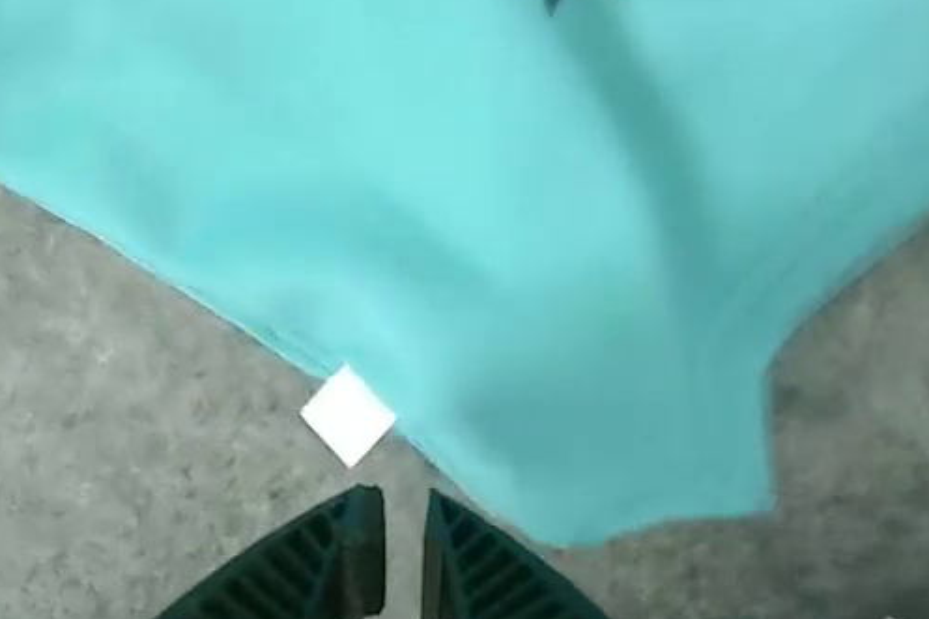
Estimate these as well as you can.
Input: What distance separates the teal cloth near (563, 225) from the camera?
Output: 15.8 cm
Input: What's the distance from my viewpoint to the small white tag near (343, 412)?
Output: 18.0 cm
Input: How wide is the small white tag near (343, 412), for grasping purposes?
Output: 1.7 cm
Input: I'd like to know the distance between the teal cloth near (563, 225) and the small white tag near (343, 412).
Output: 6.1 cm
